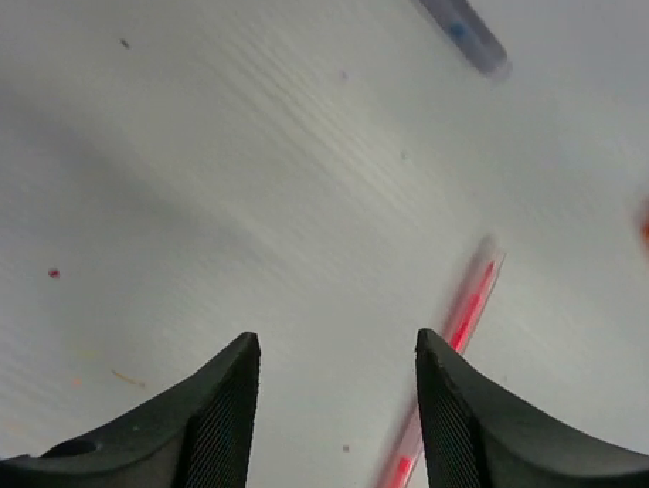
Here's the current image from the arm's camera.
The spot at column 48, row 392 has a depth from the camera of 18.5cm.
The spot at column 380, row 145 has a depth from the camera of 20.0cm.
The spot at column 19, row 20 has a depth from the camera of 15.4cm.
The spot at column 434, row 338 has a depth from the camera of 13.3cm.
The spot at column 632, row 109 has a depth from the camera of 23.4cm.
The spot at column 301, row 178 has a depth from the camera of 19.3cm.
